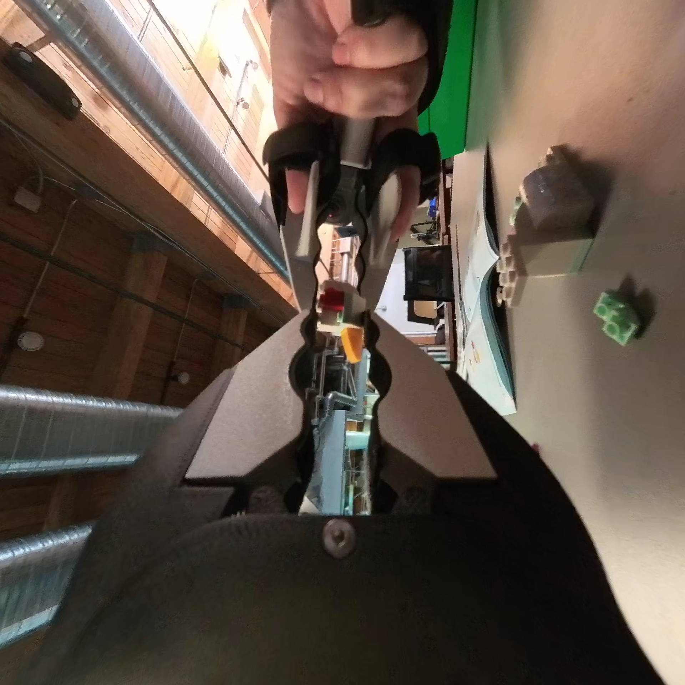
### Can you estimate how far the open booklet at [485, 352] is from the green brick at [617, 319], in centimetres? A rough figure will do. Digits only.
16

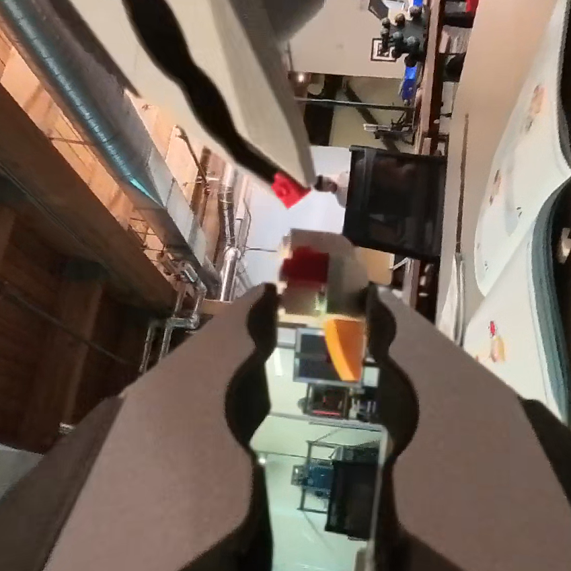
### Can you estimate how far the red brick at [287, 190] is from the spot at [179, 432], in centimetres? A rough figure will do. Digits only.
12

